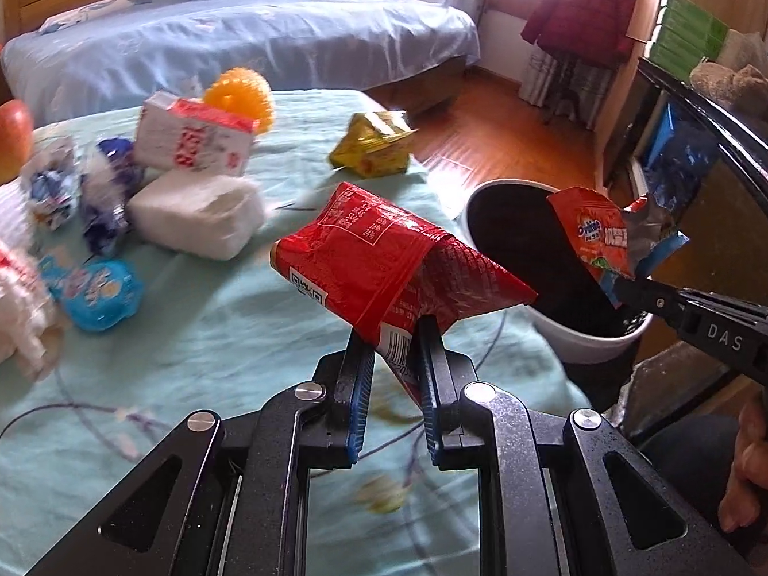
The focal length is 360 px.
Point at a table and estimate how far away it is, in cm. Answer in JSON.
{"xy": [208, 318], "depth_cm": 15.9}
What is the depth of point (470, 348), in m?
0.167
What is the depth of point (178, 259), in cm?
18.0
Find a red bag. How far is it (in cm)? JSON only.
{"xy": [392, 275], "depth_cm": 9.8}
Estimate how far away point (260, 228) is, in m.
0.206
